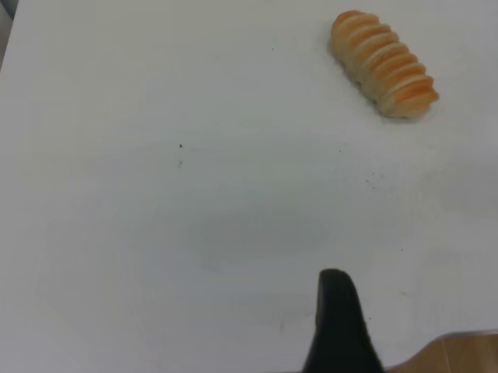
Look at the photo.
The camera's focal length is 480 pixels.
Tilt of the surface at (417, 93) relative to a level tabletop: 16 deg
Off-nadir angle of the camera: 27 deg
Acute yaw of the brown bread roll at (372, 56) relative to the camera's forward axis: 24 deg
